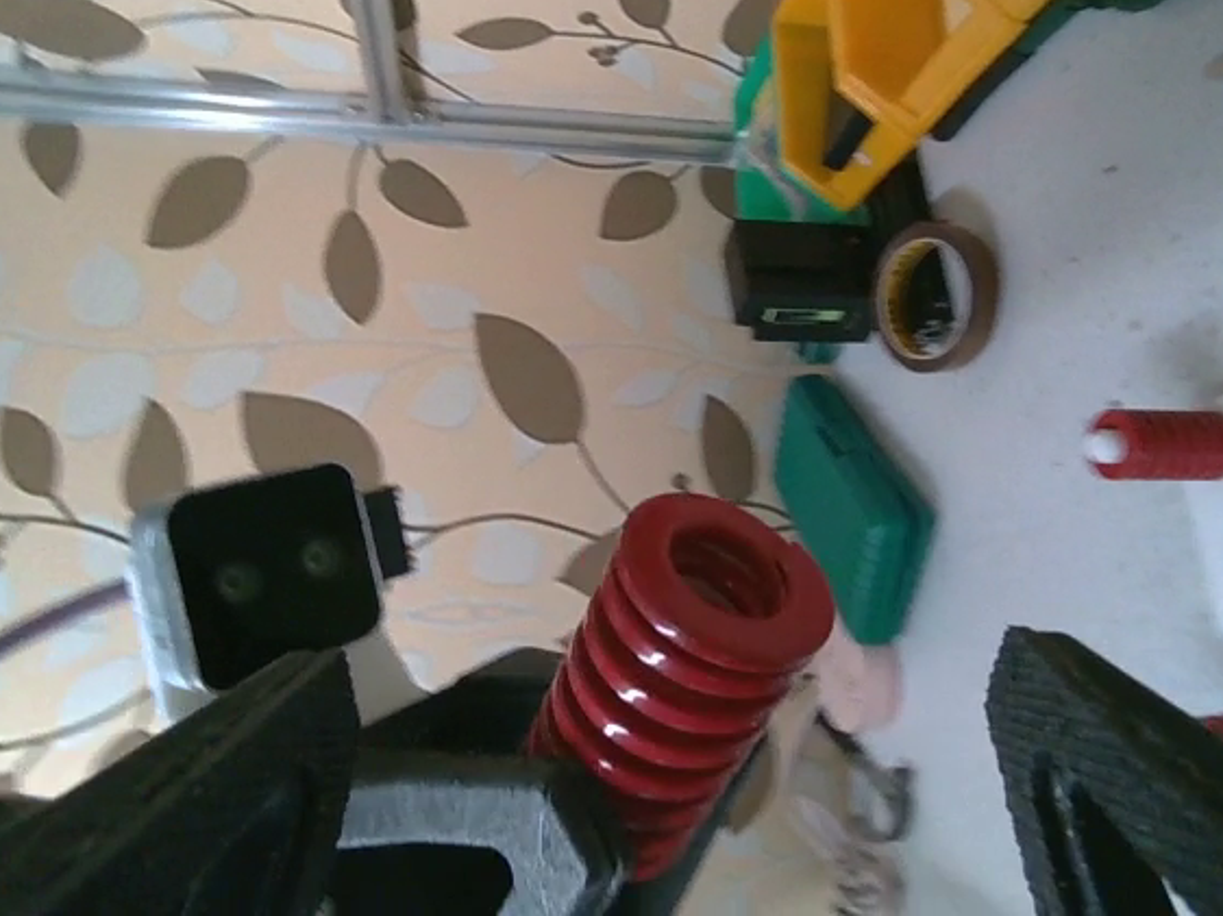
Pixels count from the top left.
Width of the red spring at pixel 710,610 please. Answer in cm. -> 2.8
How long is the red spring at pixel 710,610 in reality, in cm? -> 4.1
